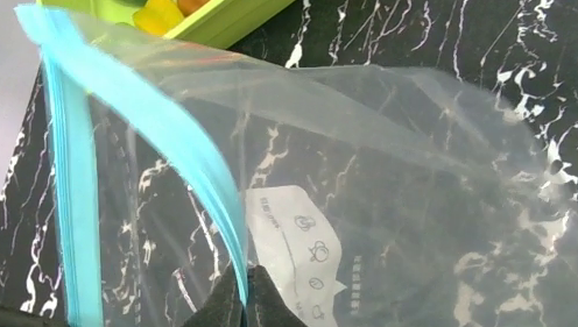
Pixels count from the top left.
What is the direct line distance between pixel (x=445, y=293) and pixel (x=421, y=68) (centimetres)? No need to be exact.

Estimated: 17cm.

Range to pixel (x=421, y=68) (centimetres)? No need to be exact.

It's 40cm away.

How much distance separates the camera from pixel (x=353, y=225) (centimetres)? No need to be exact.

It's roughly 37cm from the lens.

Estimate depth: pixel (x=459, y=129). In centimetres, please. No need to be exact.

Looks like 38cm.

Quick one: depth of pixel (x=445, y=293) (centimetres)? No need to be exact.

About 35cm.

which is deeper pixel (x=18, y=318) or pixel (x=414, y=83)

Pixel (x=414, y=83) is the more distant one.

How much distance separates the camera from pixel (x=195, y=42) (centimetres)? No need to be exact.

The depth is 44cm.

